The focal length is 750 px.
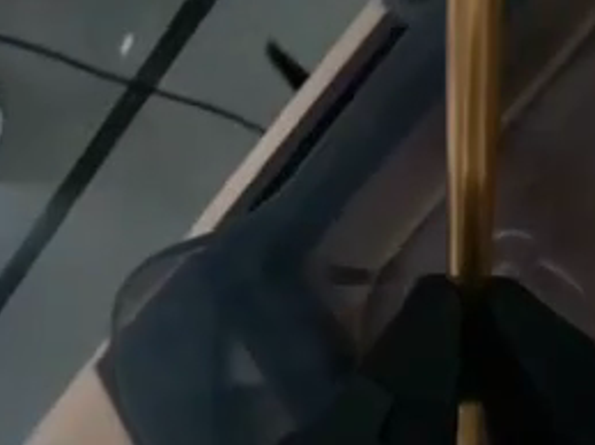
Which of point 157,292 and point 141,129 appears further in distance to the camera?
point 141,129

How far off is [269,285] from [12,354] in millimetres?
1717

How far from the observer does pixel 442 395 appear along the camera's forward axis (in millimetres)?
69

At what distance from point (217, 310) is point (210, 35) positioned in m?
1.29

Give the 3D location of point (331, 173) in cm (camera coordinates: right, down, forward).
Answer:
(1.0, -1.4, 21.3)

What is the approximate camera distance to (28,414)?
5.711ft

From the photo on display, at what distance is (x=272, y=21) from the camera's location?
4.430 ft

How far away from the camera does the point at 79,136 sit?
5.544 feet

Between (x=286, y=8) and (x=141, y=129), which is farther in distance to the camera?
(x=141, y=129)

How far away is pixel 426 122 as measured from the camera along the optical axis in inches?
8.16

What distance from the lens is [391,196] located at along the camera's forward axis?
0.21 meters

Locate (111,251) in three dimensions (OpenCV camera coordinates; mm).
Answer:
(-371, 57, 1597)

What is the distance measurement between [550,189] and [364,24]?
2.83 inches

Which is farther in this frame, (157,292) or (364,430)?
(157,292)

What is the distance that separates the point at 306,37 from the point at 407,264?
3.731ft

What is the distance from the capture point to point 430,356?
0.254ft

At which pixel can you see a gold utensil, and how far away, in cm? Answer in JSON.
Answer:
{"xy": [474, 24], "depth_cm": 8.9}

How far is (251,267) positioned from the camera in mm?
221
